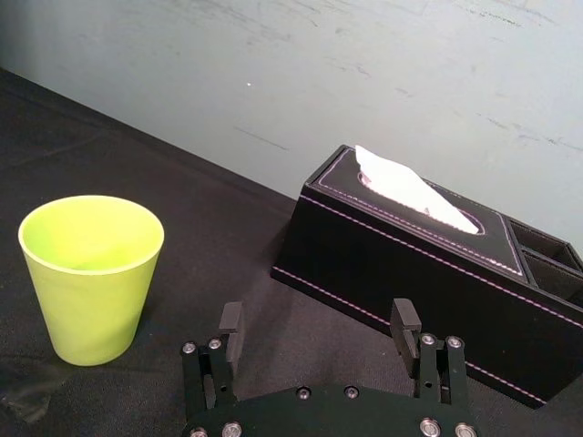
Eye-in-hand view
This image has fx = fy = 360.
Operator: Determine the physical width of the yellow-green cup. (Unit: mm) Just the number.
Robot: 57
Operator: Find the depth of the yellow-green cup. (Unit: mm) Just the number.
Robot: 207
Operator: Roughly how far is the yellow-green cup at (89, 246) from the black leather tissue box at (501, 287) in the actual scene in mm? Just the number.
Robot: 266
